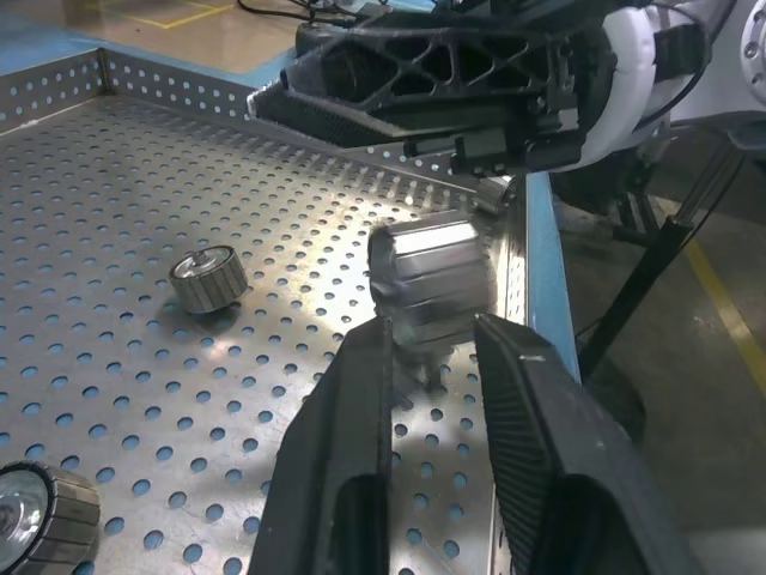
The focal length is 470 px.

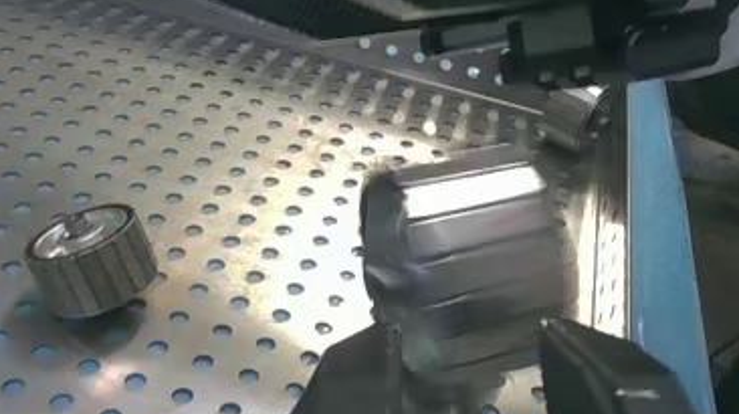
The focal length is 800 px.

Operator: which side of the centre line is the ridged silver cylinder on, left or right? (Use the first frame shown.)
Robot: left
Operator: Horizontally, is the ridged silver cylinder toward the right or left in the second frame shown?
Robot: left
